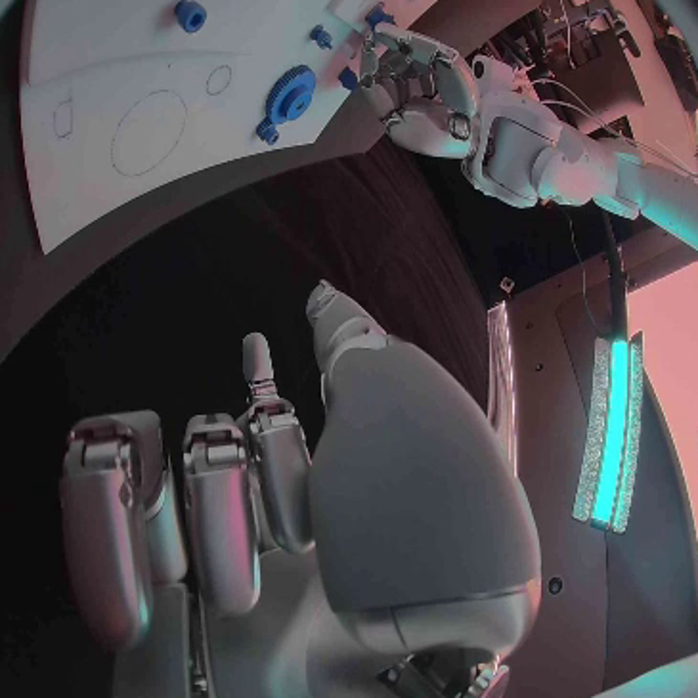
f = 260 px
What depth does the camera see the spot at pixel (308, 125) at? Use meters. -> 0.33 meters
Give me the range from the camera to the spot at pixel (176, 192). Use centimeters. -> 23 centimeters
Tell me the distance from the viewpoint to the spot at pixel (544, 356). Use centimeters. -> 195 centimeters
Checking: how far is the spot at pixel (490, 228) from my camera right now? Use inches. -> 103 inches
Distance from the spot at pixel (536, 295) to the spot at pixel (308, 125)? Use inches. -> 123 inches
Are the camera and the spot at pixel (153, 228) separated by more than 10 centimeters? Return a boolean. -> true
